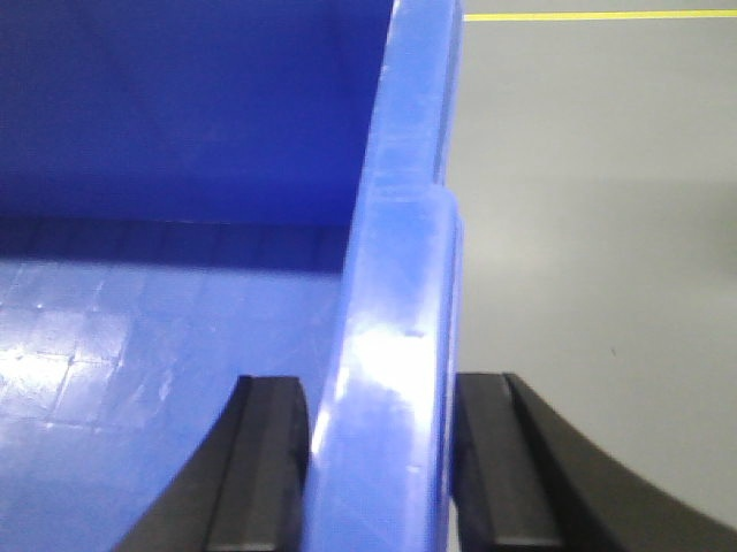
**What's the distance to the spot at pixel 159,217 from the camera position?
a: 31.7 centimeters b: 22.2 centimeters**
a

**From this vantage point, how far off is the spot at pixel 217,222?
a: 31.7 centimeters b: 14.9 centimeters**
a

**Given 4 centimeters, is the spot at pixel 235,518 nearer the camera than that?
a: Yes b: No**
b

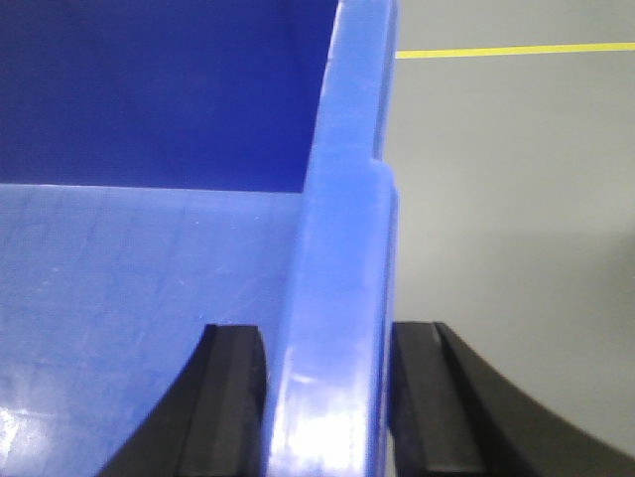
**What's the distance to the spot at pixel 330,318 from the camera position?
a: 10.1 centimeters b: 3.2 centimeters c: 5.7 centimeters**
a

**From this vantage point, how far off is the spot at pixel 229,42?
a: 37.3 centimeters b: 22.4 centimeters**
b

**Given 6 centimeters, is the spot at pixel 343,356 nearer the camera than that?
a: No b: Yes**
a

